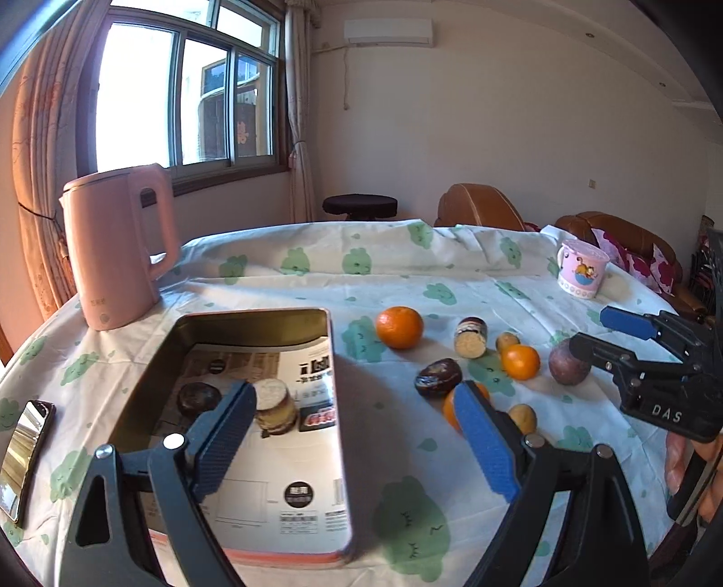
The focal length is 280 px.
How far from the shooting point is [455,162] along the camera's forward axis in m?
2.096

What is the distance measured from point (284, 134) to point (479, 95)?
1.756 m

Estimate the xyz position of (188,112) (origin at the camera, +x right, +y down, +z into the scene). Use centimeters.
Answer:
(-92.4, -110.0, 104.1)

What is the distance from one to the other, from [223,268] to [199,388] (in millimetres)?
244

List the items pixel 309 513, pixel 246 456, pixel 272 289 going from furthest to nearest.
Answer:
pixel 272 289 > pixel 246 456 > pixel 309 513

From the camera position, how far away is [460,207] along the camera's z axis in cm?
147.8

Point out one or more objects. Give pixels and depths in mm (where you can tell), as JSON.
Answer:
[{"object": "phone", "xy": [23, 452]}, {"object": "rectangular tin", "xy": [327, 361]}, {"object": "dark stool", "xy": [360, 207], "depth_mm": 1943}, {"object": "dark round fruit", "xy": [198, 398], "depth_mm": 175}, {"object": "pink kettle", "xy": [115, 244]}]

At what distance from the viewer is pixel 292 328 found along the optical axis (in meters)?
0.252

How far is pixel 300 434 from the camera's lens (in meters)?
0.179

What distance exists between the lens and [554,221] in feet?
6.858

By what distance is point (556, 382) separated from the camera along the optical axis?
0.690 feet

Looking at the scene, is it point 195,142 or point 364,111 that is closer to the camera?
point 195,142

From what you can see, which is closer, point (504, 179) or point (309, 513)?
point (309, 513)

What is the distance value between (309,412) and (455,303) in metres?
0.234

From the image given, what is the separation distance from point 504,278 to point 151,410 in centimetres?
50.1

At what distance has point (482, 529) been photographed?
0.365 feet

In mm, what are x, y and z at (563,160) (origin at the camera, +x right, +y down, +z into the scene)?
(1993, -1418, 1765)

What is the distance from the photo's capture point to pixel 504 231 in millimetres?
469
